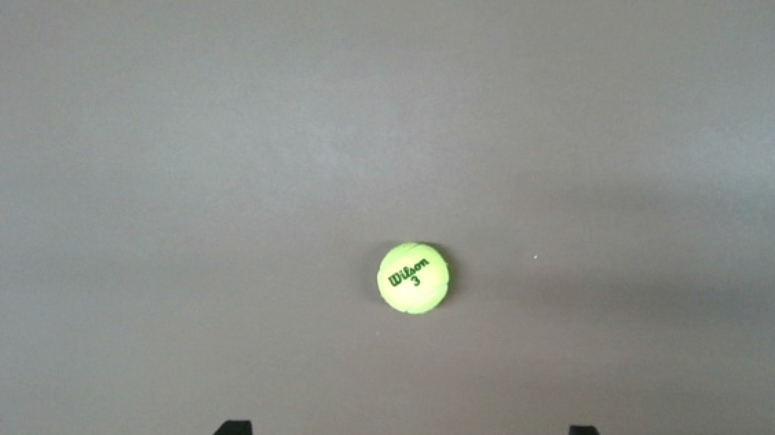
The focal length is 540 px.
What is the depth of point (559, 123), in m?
0.52
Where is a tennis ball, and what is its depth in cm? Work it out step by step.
Position in the image: (415, 274)
Endpoints: (377, 278), (448, 278)
Span in the image = 448 - 377 = 71 px
True span: about 6.6 cm
Depth = focal length * true span / span in the image = 540 * 6.6 / 71 = 50.2 cm
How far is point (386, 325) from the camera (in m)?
0.56
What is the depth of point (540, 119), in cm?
52.2
